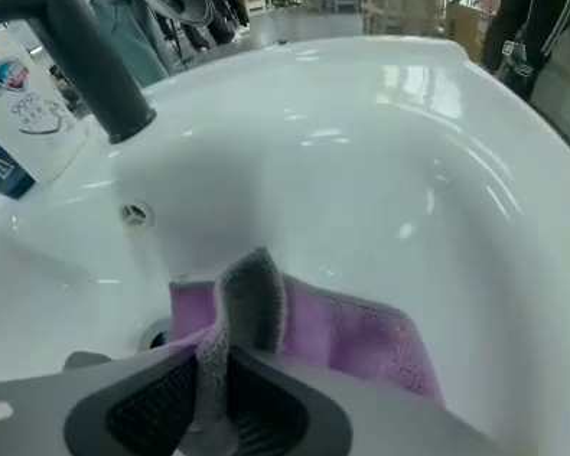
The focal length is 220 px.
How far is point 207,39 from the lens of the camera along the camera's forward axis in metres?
2.06

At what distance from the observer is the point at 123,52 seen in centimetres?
71.2

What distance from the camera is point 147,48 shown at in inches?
30.20

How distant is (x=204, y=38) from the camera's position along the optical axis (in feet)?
6.65

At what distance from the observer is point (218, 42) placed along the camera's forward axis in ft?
7.07

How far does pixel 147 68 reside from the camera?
0.82 meters
